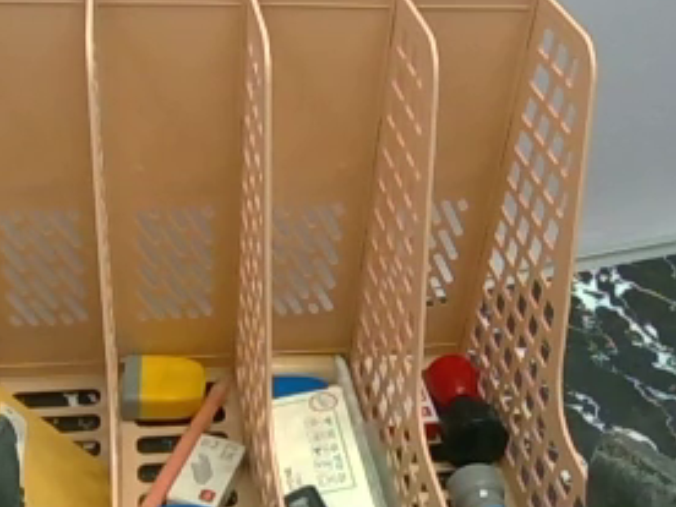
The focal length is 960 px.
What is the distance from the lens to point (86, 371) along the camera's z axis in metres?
0.62

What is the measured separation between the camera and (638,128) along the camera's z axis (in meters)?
0.80

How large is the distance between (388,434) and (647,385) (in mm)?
228

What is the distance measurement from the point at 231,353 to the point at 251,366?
83mm

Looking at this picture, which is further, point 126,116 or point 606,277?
point 606,277

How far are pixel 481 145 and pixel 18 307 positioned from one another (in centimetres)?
30.1

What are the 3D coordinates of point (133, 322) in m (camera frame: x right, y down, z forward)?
(-0.132, 0.045, 0.616)

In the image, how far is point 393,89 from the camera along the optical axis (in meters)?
0.53

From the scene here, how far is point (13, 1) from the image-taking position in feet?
1.59

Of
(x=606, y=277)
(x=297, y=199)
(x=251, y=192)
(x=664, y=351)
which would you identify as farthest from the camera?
(x=606, y=277)

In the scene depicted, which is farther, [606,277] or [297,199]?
[606,277]

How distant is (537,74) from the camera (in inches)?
21.31

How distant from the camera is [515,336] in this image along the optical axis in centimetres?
57.7

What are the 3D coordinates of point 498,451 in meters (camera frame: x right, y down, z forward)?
(0.098, 0.122, 0.586)

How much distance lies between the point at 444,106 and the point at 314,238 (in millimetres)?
114

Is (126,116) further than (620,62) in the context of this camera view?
No

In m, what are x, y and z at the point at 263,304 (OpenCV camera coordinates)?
(-0.039, 0.027, 0.502)

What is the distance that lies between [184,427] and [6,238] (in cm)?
16.0

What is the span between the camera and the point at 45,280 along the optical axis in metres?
0.59

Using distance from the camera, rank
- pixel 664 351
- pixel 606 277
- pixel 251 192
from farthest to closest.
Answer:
pixel 606 277, pixel 664 351, pixel 251 192

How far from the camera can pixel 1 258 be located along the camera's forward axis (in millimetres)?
569

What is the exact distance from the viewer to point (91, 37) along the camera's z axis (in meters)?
0.44

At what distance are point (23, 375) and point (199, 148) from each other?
197mm
